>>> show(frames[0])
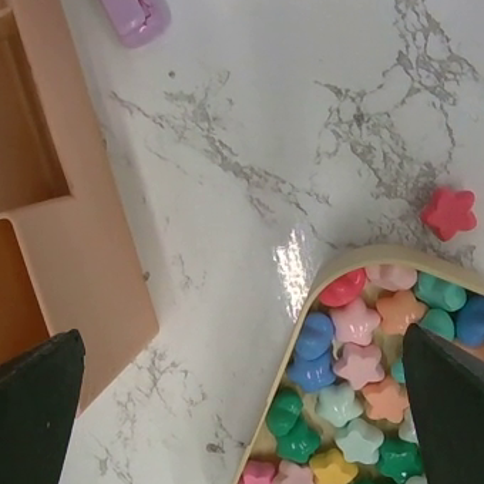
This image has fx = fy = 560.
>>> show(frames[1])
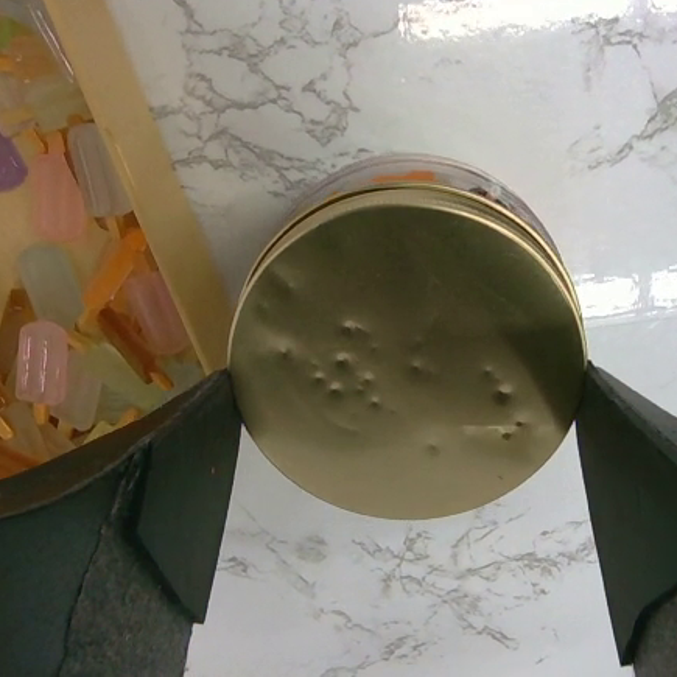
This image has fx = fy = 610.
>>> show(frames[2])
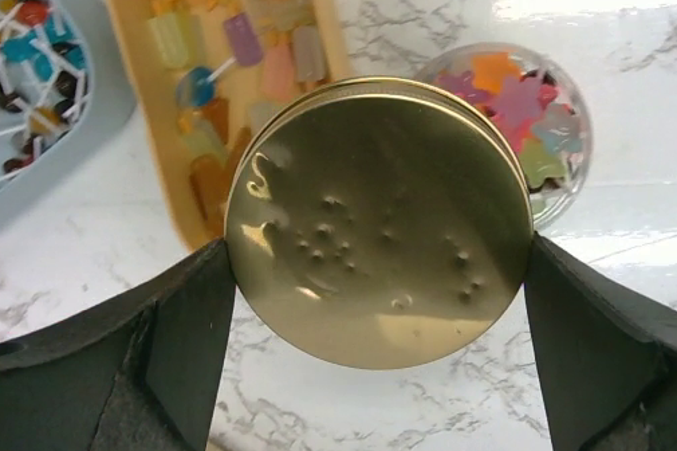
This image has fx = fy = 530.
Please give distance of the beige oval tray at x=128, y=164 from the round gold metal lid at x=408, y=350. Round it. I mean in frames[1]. 9 cm
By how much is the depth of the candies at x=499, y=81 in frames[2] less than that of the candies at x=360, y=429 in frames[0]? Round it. 6 cm
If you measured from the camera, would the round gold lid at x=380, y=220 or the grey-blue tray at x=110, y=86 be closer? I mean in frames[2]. the round gold lid
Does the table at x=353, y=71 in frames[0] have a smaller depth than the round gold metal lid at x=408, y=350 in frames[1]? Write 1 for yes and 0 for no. 0
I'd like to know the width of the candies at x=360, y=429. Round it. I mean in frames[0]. 2 cm
